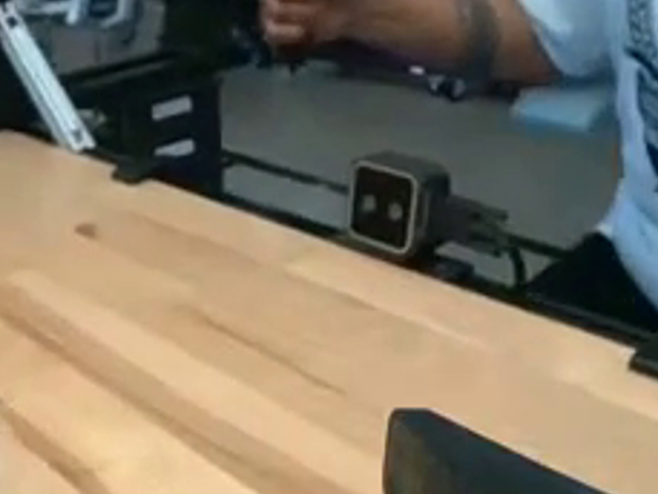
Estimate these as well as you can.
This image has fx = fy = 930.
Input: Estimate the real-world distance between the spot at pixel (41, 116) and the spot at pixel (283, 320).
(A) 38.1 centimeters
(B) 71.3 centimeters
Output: A
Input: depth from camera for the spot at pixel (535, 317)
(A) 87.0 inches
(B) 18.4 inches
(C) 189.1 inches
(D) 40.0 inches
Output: B
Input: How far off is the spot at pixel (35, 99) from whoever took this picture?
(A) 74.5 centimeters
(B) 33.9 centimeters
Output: A
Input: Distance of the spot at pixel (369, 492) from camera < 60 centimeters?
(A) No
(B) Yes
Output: B
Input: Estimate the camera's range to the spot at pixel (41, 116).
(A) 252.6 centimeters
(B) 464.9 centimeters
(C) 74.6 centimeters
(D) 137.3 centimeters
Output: C
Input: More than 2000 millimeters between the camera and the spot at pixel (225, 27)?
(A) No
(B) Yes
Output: A
